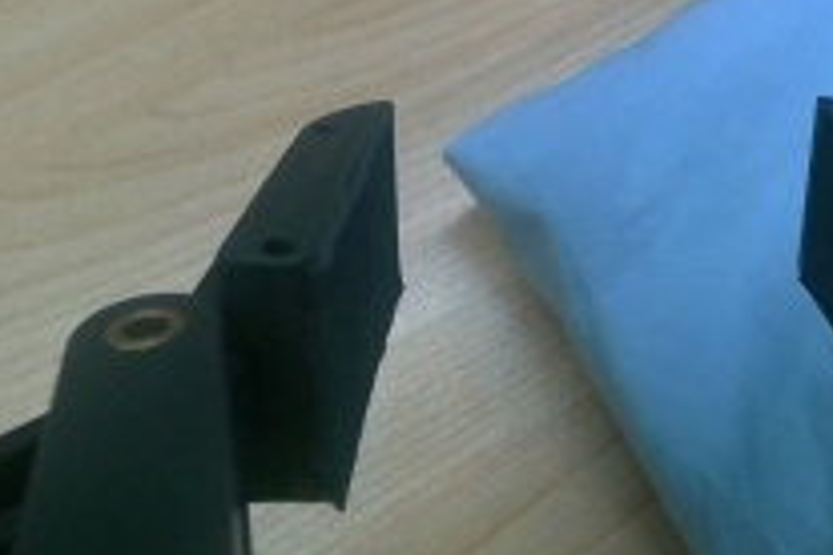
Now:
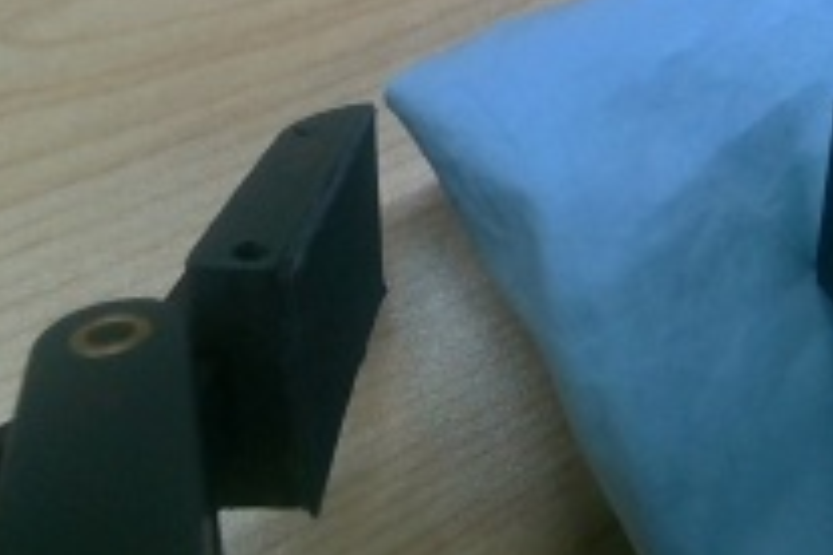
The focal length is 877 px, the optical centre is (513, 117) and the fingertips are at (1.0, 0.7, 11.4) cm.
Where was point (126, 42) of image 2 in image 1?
[243, 111]
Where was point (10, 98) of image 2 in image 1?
[161, 156]
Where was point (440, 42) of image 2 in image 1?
[476, 105]
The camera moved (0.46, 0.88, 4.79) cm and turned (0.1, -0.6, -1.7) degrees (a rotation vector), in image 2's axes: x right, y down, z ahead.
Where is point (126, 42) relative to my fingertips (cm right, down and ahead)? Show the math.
Match in image 1: (243, 111)
Lens distortion: small
Corrected for the turn = (243, 111) rotated by (-0.1, 0.6, 1.7) degrees = (253, 105)
Shift in x = 253 − 126 = 127 px
Pixels from centre = 253 − 513 = -260 px
Depth = (focal length × move right − pixels from centre × move ahead) ÷ shift = (877 × 0.46 − (-260) × 4.79) ÷ 127 = (403.42 − (-1245.4)) ÷ 127 = 1648.82 ÷ 127 = 13.0 cm
Right of the camera = (x − centre x) × depth ÷ focal length = (126 − 513) × 13.0 ÷ 877 = -5.7 cm
Down from the camera = (y − centre y) × depth ÷ focal length = (42 − 117) × 13.0 ÷ 877 = -1.1 cm
From the fingertips = (right, down, depth) − fingertips = (-5.7, -1.1, 13.0) − (1.0, 0.7, 11.4) = (-6.7, -1.8, 1.6) cm
Between the fingers? no
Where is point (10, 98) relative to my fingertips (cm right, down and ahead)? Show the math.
Match in image 1: (161, 156)
Lens distortion: small
Corrected for the turn = (161, 156) rotated by (-0.1, 0.6, 1.7) degrees = (171, 147)
Shift in x = 171 − 10 = 161 px
Pixels from centre = 171 − 513 = -342 px
Depth = (focal length × move right − pixels from centre × move ahead) ÷ shift = (877 × 0.46 − (-342) × 4.79) ÷ 161 = (403.42 − (-1638.18)) ÷ 161 = 2041.6 ÷ 161 = 12.7 cm
Right of the camera = (x − centre x) × depth ÷ focal length = (10 − 513) × 12.7 ÷ 877 = -7.3 cm
Down from the camera = (y − centre y) × depth ÷ focal length = (98 − 117) × 12.7 ÷ 877 = -0.3 cm
From the fingertips = (right, down, depth) − fingertips = (-7.3, -0.3, 12.7) − (1.0, 0.7, 11.4) = (-8.3, -1.0, 1.3) cm
Between the fingers? no
